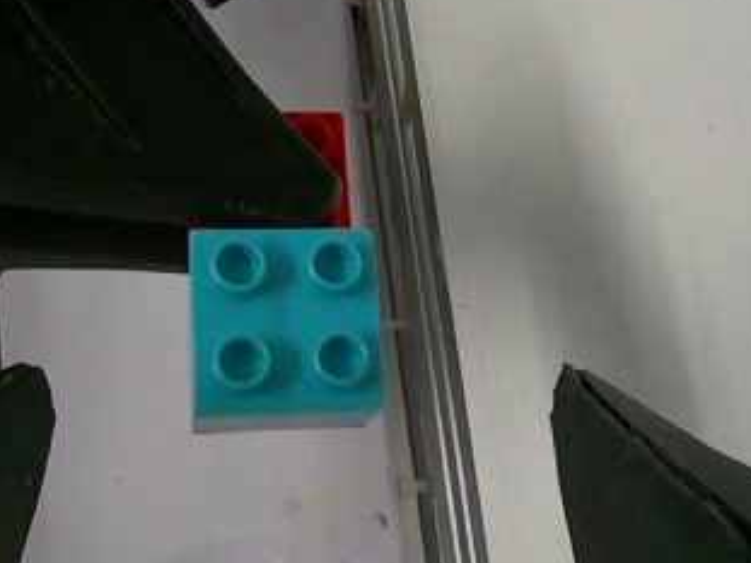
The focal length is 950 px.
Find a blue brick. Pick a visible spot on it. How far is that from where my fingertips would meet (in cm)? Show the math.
Where the fingertips would meet: pixel (301, 393), depth ≈ 14.9 cm
Blue brick: pixel (283, 298), depth ≈ 15.5 cm
Ahead = object depth - fingertip depth = 15.5 - 14.9 = 0.6 cm
Right of the fingertips ≈ -0.3 cm
Down from the fingertips ≈ -1.5 cm
Straight-line distance = √(ahead² + right² + down²) = √(0.6² + (-0.3)² + (-1.5)²) = 1.6 cm
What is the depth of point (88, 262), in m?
0.198
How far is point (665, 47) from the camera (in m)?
0.269
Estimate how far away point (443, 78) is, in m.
0.355
